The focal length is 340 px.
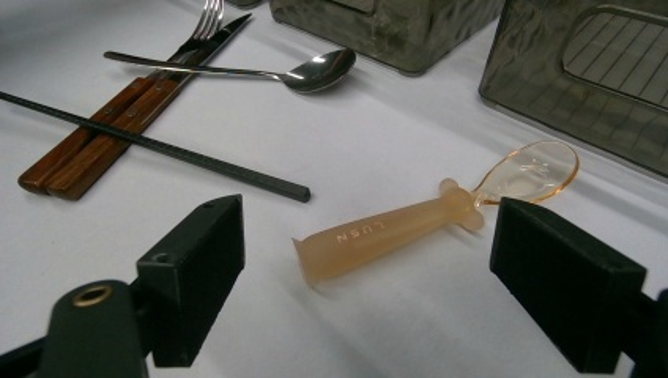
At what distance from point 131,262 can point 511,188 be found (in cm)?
17.3

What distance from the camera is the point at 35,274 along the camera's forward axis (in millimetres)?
150

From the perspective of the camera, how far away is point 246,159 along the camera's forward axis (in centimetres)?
18.4

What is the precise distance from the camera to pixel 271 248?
5.85 inches

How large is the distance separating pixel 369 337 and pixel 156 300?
0.083 m

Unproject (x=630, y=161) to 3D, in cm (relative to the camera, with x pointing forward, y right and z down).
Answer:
(16.2, 14.2, -1.3)

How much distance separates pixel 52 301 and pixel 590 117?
253mm

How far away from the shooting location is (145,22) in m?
0.306

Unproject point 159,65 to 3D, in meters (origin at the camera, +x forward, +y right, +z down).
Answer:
(0.239, -0.122, -0.087)

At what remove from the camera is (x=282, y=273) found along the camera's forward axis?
141mm

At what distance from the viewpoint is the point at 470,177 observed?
0.539ft

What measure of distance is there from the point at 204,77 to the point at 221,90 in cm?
2.3

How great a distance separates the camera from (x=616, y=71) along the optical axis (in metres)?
0.195

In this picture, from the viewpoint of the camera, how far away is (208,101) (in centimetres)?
22.1

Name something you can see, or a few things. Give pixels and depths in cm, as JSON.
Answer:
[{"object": "translucent orange spoon", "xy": [410, 226], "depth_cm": 14.0}]

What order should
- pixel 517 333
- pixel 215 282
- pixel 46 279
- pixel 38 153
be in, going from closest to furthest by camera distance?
pixel 215 282, pixel 517 333, pixel 46 279, pixel 38 153

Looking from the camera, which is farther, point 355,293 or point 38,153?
point 38,153

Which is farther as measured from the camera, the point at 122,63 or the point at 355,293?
the point at 122,63
